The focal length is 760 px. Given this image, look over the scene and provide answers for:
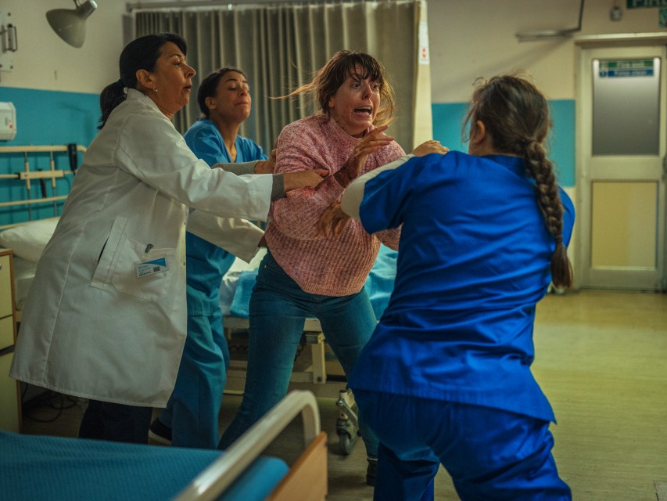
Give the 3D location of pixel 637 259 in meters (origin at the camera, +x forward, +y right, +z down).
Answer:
(6.13, 2.44, 0.07)

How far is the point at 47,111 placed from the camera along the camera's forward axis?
13.8ft

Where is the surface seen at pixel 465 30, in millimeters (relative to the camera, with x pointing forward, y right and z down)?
(5938, 1031, -1711)

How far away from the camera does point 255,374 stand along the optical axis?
225cm

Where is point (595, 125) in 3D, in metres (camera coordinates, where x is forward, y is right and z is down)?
(6.08, 2.09, -1.00)

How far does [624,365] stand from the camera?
4105 mm

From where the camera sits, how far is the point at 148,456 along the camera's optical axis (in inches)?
58.5

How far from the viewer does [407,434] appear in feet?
4.97

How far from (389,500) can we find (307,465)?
1.45 feet

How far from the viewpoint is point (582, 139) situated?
6.07m

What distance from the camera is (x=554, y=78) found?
590cm

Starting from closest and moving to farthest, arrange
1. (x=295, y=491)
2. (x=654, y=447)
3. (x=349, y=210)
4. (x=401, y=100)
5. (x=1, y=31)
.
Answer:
(x=295, y=491) → (x=349, y=210) → (x=654, y=447) → (x=1, y=31) → (x=401, y=100)

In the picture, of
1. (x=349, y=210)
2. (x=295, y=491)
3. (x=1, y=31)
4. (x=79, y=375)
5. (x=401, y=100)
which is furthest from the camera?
(x=401, y=100)

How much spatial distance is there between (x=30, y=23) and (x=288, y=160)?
2.69m

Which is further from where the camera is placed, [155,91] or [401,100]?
[401,100]

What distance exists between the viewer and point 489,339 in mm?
1477

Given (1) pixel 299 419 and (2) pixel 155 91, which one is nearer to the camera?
(2) pixel 155 91

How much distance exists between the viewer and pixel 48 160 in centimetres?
419

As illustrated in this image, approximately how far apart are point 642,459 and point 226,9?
4.21 m

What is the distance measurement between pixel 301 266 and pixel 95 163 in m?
0.64

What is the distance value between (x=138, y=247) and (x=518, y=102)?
3.58ft

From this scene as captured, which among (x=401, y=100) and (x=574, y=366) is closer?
(x=574, y=366)

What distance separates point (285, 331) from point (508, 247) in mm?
899
